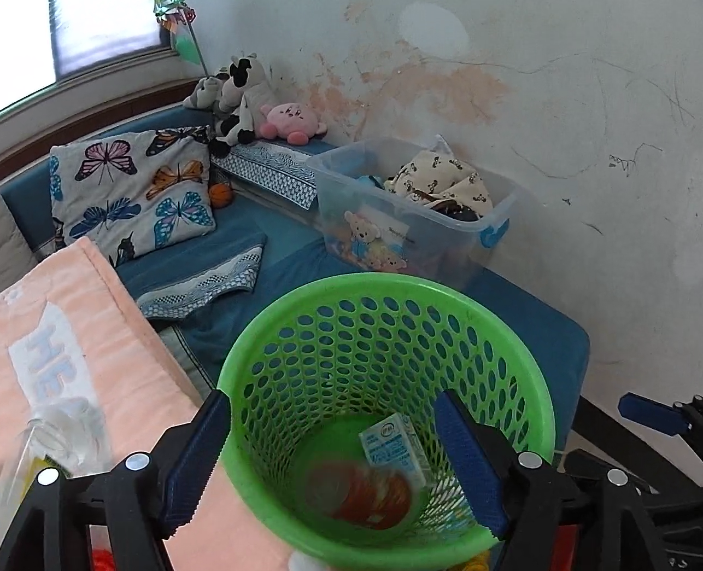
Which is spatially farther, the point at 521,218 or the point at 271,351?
the point at 521,218

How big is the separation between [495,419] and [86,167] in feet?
3.925

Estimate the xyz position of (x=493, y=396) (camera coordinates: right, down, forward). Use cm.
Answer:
(14.2, 10.7, 30.0)

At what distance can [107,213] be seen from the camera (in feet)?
2.733

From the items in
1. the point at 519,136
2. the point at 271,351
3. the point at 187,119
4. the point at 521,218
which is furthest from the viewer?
the point at 187,119

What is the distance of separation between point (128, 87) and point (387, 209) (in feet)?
5.472

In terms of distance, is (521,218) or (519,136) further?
(521,218)

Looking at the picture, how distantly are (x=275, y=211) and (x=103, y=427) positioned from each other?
0.929 metres

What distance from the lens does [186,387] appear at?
0.241 m

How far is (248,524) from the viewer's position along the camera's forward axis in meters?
0.160

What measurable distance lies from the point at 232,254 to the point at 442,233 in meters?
0.557

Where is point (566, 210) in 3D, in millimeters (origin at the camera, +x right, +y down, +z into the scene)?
(496, -178, 647)

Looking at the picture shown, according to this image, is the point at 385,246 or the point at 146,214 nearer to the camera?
the point at 385,246

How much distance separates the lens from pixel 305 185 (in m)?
0.886

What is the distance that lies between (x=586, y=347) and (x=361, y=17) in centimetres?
104.7

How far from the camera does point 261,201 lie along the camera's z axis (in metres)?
1.095

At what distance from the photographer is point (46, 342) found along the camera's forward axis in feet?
0.817

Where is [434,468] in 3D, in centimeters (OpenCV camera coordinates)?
(10.9, 23.0, 37.3)

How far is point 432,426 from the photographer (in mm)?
397

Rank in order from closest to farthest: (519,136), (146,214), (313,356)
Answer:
(313,356) → (519,136) → (146,214)

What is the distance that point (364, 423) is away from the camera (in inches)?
17.40

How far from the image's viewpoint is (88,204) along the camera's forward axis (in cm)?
79.5

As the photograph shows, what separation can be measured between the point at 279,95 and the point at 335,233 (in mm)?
688
